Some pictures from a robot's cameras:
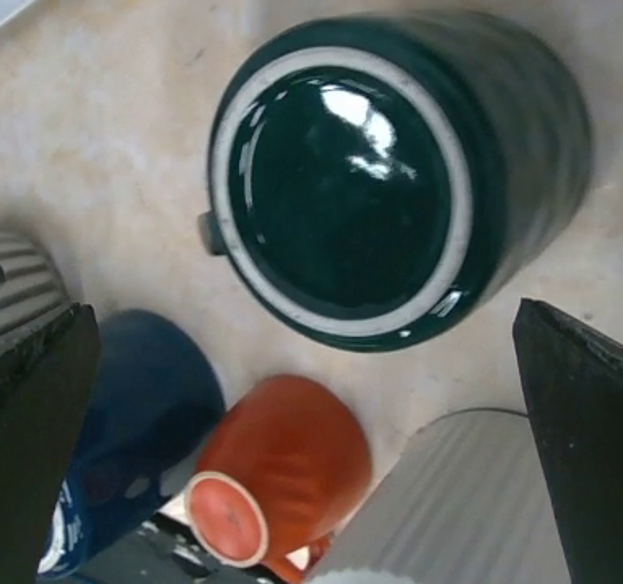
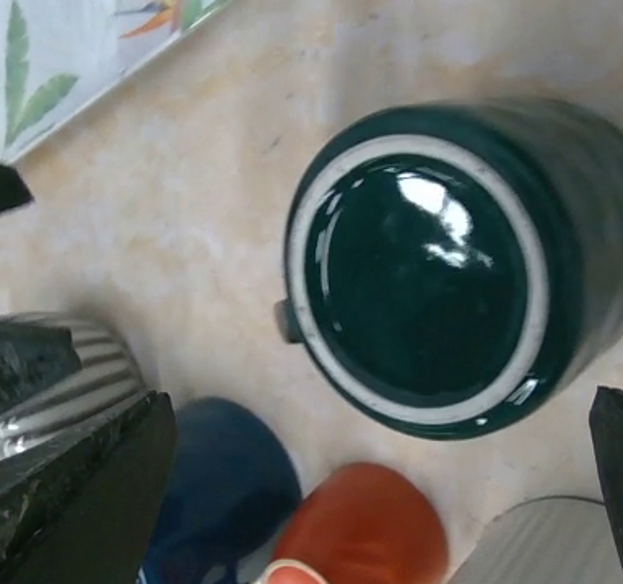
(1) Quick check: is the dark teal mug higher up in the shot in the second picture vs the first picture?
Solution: no
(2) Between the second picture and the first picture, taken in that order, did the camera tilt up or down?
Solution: down
